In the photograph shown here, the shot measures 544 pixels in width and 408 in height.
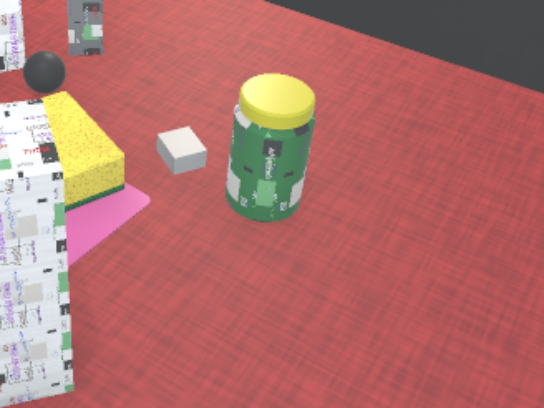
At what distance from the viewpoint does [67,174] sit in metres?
0.643

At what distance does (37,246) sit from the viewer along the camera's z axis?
0.443 m

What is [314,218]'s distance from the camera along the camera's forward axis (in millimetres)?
703

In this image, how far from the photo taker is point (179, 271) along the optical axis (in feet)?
2.093

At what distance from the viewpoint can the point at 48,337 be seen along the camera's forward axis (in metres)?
0.498
